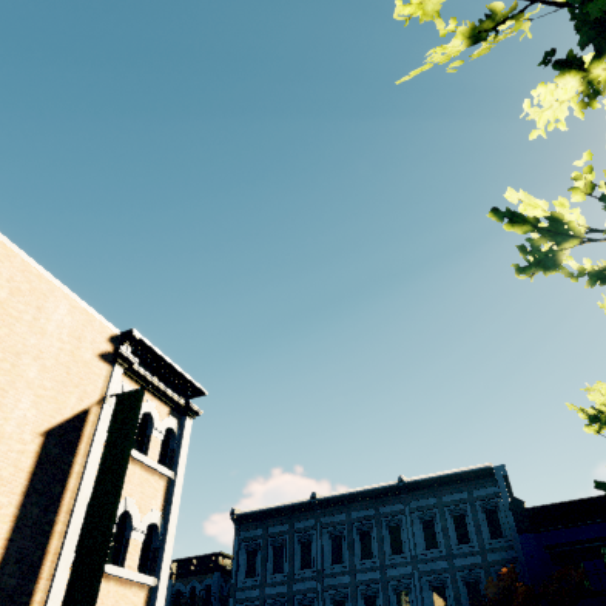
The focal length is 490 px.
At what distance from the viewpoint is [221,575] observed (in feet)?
95.8

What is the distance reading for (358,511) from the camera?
26.5 m

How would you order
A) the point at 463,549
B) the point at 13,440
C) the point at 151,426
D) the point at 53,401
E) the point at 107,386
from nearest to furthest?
the point at 13,440
the point at 53,401
the point at 107,386
the point at 151,426
the point at 463,549

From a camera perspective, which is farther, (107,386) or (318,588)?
(318,588)

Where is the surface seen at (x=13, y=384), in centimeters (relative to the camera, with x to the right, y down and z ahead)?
(-538, 155, 989)

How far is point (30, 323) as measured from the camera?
10.6m

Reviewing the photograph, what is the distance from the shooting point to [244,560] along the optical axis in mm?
27724

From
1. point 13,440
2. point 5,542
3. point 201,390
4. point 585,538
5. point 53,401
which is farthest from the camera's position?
point 585,538

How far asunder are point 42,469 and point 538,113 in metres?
10.3

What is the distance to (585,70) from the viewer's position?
4.19 meters

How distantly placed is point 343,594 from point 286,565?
3649 millimetres

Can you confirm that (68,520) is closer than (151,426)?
Yes

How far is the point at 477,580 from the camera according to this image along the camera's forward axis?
22357 mm

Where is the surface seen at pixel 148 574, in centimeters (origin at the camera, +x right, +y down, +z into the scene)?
(-353, 637, 1198)

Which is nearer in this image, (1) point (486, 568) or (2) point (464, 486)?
(1) point (486, 568)

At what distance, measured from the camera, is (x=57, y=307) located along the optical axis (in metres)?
11.4

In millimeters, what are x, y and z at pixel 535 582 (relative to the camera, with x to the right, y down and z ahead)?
(10306, 12286, 20765)

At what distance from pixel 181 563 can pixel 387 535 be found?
1308 centimetres

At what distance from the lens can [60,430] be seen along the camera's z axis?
10.6 metres

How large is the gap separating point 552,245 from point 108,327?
1115cm

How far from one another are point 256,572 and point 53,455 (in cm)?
2053

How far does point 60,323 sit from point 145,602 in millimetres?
6536

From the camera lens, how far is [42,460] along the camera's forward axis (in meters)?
10.0
